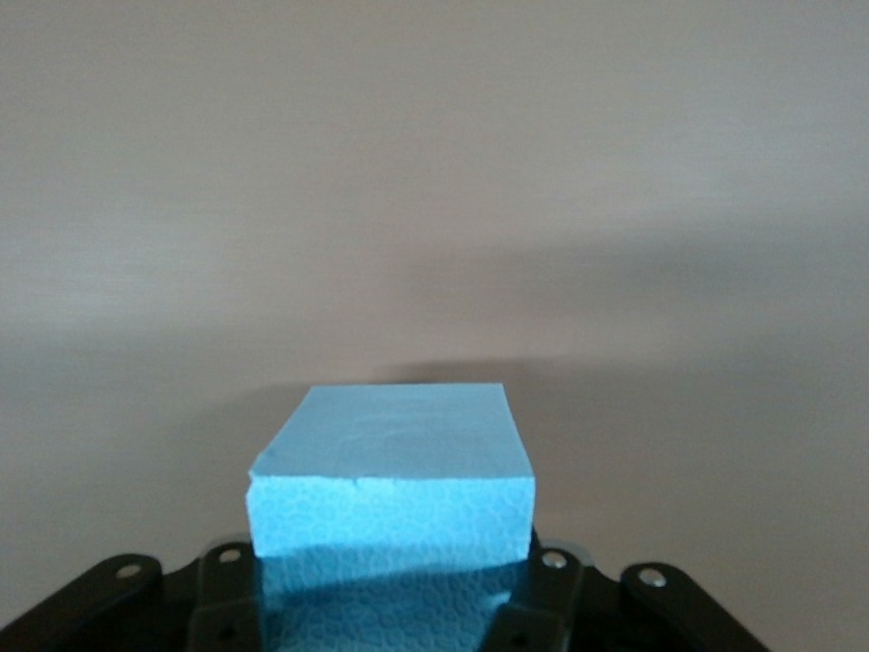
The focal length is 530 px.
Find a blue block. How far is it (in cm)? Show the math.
Location: (390, 496)
Edges: (250, 520), (531, 515)
Span in pixels = sqrt((531 - 250)^2 + (520 - 515)^2) = 281 px
Real span ≈ 6.0 cm
Depth = focal length * real span / span in pixels = 530 * 6.0 / 281 = 11.3 cm
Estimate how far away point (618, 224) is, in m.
0.20
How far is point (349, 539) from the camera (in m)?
0.11
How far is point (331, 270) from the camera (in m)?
0.19
